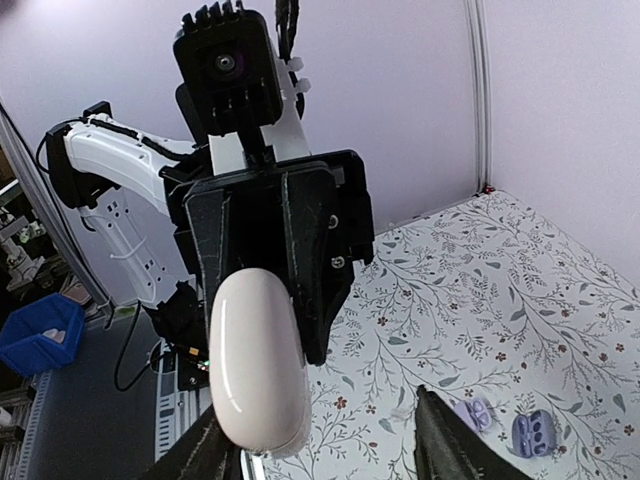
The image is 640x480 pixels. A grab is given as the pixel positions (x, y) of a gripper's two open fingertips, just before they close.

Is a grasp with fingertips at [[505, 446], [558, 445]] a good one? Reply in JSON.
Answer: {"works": true}

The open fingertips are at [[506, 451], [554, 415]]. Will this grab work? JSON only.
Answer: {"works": true}

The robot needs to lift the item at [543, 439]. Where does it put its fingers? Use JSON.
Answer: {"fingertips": [[508, 416], [558, 455]]}

